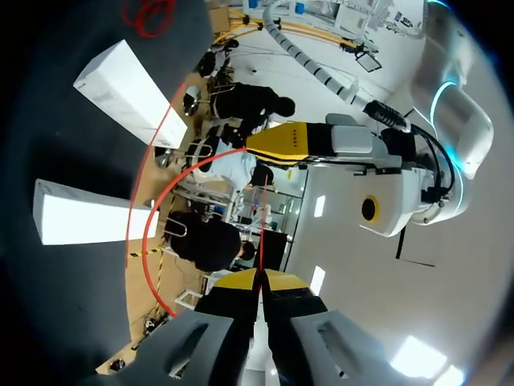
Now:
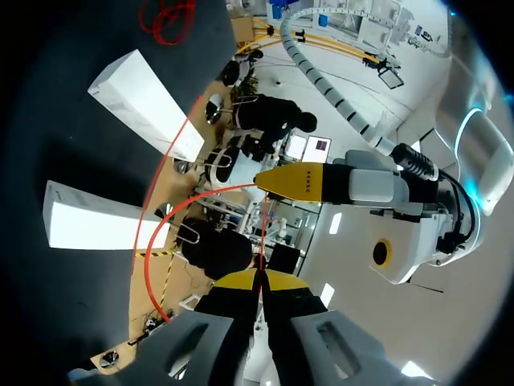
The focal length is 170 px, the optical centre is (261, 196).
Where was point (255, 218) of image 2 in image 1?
[240, 206]
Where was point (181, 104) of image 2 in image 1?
[164, 92]
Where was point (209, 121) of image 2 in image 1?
[187, 113]
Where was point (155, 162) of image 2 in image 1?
[139, 153]
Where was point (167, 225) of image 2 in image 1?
[157, 214]
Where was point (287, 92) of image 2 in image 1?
[263, 79]
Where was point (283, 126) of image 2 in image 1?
[262, 112]
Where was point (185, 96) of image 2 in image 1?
[166, 84]
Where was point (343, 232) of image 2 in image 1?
[328, 214]
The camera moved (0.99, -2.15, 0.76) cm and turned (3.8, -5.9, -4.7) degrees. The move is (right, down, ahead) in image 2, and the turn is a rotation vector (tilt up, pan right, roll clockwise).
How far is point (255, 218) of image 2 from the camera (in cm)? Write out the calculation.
Match in image 1: (240, 206)
Lens distortion: small
With the camera's turn undone = (240, 206) rotated by (-3.8, 5.9, 4.7) degrees = (256, 216)
Disparity in y = 216 - 218 = -2 px, too small to triangulate
Estimated depth ~ 185.8 cm
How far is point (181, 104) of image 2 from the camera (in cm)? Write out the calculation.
Match in image 1: (164, 92)
Lens distortion: too large to triangulate
Estimated depth ~ 37.8 cm
